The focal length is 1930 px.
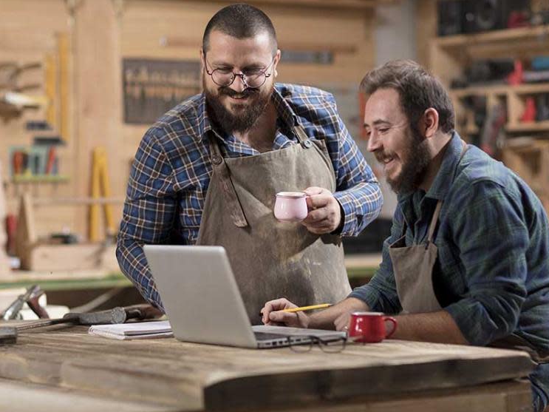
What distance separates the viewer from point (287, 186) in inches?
223

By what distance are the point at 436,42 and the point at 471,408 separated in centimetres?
806

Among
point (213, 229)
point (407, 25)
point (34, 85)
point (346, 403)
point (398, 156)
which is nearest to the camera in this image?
point (346, 403)

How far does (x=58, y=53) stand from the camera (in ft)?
34.8

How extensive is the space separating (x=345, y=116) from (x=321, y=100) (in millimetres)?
5904

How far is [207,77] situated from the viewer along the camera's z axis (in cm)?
539

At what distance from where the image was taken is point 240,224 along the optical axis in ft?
18.3

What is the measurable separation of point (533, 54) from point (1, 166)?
349cm

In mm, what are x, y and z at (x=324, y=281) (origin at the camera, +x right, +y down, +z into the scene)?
(146, 222, 5687)

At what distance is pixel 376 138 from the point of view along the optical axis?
4.76 m

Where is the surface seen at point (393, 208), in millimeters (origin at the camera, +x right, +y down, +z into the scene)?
(743, 14, 12035)

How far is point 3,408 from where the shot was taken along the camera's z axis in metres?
3.61

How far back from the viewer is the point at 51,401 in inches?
147

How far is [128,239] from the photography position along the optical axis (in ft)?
18.7

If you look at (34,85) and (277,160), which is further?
(34,85)

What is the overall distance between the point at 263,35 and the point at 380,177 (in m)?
6.60

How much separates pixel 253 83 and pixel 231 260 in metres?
0.57

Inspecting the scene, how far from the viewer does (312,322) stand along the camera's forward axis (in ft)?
16.0

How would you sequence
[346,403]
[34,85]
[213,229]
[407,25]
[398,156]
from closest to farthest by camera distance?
[346,403]
[398,156]
[213,229]
[34,85]
[407,25]

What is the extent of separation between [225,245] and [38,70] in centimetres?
508

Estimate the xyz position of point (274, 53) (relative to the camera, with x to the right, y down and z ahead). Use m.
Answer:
(0.00, -0.43, 5.41)

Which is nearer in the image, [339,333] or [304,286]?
[339,333]

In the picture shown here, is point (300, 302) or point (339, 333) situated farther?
point (300, 302)
